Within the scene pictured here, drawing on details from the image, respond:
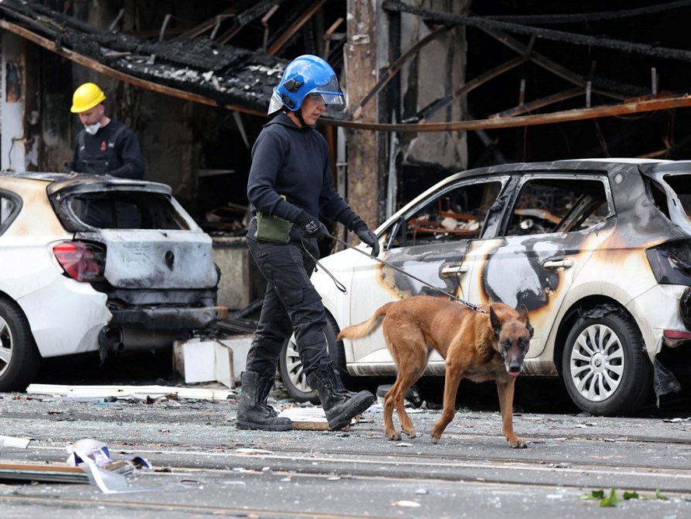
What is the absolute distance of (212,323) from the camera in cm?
2446

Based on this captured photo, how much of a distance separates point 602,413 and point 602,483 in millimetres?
6996

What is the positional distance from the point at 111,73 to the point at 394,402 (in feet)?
49.5

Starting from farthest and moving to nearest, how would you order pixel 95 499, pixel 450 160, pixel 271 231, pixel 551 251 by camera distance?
pixel 450 160 → pixel 551 251 → pixel 271 231 → pixel 95 499

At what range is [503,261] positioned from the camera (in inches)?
771

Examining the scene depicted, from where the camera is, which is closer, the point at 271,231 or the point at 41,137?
the point at 271,231

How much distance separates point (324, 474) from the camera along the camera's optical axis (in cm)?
1209

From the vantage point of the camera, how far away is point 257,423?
1674cm

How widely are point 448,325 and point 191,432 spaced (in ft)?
5.71

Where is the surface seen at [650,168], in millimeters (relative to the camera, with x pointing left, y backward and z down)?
(-2072, -18722, -615)

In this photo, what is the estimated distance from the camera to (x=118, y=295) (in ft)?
75.7

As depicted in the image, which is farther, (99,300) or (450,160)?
(450,160)

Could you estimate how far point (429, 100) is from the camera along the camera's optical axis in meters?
29.5

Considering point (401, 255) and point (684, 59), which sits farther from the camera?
point (684, 59)

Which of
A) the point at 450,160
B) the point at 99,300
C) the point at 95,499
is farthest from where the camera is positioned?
the point at 450,160

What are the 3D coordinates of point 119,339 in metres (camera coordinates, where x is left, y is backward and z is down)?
(1.89, -23.11, 0.67)

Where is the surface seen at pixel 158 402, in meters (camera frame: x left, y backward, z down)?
(1.47, -21.76, 1.12)

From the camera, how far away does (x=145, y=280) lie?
23464 millimetres

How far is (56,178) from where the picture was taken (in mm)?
23766

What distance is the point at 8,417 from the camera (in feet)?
61.3

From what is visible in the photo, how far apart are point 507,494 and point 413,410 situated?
9.86 m

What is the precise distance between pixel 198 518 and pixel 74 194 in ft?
45.3

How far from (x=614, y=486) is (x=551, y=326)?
7753 millimetres
